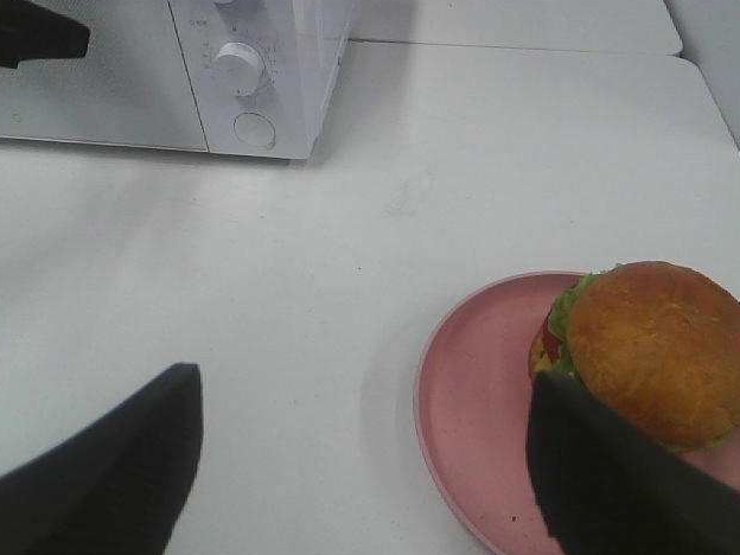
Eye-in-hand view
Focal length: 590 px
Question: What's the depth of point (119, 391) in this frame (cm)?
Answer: 39.9 cm

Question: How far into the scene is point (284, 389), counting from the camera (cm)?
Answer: 39.9 cm

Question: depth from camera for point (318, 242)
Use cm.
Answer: 48.3 cm

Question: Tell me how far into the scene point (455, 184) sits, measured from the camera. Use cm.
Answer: 52.6 cm

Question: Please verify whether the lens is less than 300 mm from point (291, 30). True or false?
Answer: false

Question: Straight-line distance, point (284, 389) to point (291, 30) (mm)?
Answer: 261 mm

